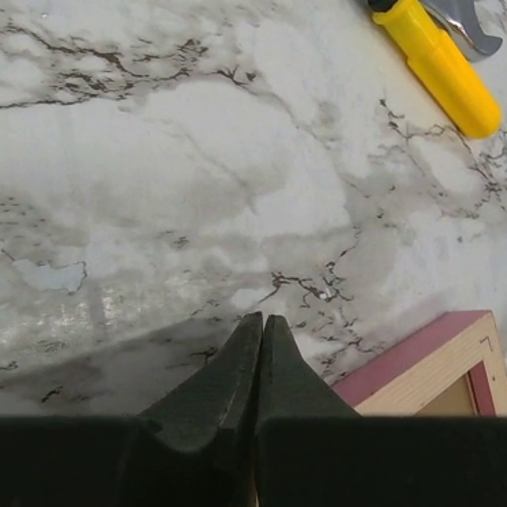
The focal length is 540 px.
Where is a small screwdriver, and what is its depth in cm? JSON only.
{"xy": [435, 57], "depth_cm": 21.9}
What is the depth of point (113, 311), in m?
0.14
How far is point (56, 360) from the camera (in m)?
0.13
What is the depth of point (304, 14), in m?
0.19
